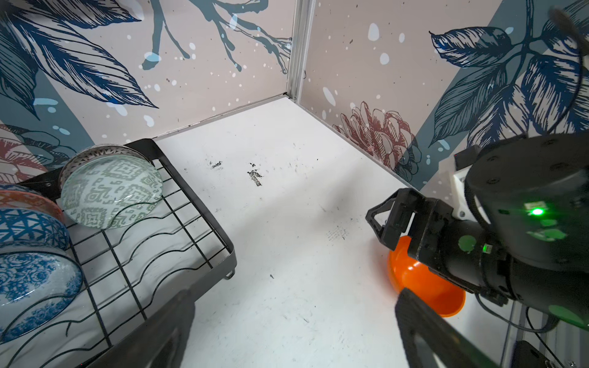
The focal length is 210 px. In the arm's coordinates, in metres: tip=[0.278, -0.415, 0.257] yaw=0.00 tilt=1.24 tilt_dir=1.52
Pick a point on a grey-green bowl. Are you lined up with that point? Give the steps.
Grey-green bowl: at (111, 191)
Going straight down, the gripper lands at: (265, 360)
Offset right in the picture ~ -0.275 m
Offset up in the picture ~ 0.202 m
Picture right, in the arm's axes = (cos(yaw), sin(yaw)) = (cos(0.00), sin(0.00)) = (1.000, 0.000)
Picture up, in the arm's axes = (-sin(yaw), cos(yaw)) = (0.000, 1.000)
Move = offset right * picture right + offset up * picture up = -0.275 * (1.000, 0.000) + 0.202 * (0.000, 1.000) = (-0.275, 0.202) m
Goal = tip + move = (0.278, -0.415) + (-0.275, 0.202) = (0.003, -0.213) m
Distance to move = sqrt((-0.275)**2 + 0.202**2) = 0.341 m
Lined up (within 0.02 m)? 0.341 >= 0.02, so no
